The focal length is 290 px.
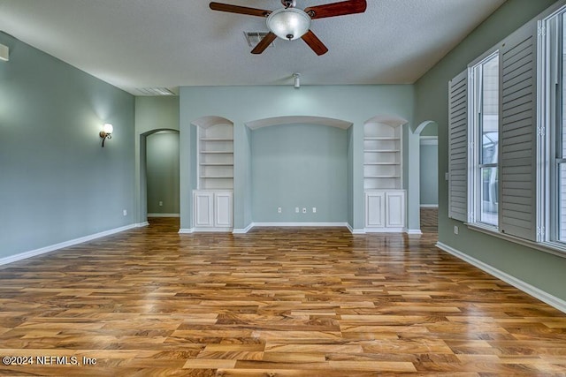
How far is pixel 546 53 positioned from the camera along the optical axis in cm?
258

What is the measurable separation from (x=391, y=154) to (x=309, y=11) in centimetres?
457

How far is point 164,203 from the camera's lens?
8.65 m

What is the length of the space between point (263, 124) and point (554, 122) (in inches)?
202

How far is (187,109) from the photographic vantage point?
20.1 feet

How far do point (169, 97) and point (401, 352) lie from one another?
6924mm

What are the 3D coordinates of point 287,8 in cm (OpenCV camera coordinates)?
(5, -177, 286)

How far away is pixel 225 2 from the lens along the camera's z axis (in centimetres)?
322

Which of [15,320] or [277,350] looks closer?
[277,350]

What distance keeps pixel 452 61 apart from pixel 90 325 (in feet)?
17.7

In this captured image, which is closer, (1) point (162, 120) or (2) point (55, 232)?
(2) point (55, 232)

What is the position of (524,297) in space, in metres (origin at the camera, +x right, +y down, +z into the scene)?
(2.23, 1.00, 2.70)

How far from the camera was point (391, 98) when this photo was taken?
600cm

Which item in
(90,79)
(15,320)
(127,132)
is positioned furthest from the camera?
(127,132)

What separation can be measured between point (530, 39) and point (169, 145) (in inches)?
320

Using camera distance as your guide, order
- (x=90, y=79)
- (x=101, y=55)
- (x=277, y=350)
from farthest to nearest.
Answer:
(x=90, y=79) → (x=101, y=55) → (x=277, y=350)

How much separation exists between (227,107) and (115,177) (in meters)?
2.84

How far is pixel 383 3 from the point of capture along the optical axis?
3.19m

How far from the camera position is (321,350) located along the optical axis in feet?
6.10

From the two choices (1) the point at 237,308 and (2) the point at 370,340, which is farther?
(1) the point at 237,308

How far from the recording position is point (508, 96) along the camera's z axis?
304 cm

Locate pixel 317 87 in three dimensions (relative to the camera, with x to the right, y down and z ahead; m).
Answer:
(0.70, -2.07, 6.02)

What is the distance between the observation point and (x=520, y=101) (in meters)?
2.85
